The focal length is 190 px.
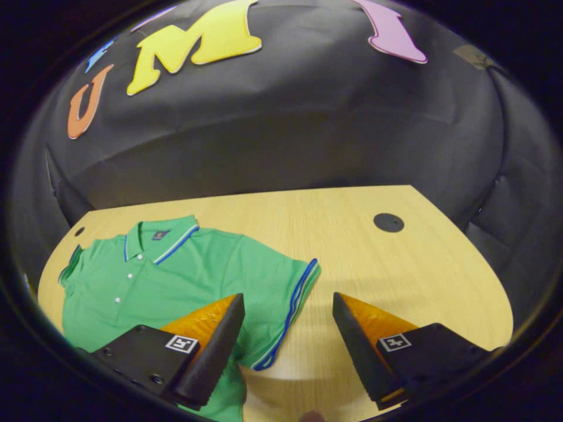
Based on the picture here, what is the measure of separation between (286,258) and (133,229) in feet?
1.10

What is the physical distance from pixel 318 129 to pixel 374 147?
0.432 ft

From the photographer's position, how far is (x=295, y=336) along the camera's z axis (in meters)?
0.14

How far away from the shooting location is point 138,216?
382 mm

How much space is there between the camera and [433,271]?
0.592 ft

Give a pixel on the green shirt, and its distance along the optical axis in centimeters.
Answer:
(169,275), 21.3 centimeters

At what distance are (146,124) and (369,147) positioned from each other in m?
0.50

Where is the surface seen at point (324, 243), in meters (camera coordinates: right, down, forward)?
(0.062, 0.053, 0.261)

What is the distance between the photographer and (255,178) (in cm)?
39.9

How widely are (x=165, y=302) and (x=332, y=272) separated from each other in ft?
0.70

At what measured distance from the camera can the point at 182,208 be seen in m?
0.39

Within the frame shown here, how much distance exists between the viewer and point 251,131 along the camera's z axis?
0.33 metres

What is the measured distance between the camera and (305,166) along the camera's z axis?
1.259 ft

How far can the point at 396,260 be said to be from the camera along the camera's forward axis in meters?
0.21

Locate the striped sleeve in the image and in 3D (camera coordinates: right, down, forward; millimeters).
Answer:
(295, 293), at (15, 103, 189)

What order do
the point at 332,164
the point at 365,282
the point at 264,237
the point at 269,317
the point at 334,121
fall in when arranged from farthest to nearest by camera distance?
the point at 332,164, the point at 334,121, the point at 264,237, the point at 365,282, the point at 269,317

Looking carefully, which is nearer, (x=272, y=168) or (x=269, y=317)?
(x=269, y=317)

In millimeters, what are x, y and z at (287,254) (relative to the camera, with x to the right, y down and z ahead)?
(8, 67, 249)

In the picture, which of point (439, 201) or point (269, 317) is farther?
point (439, 201)
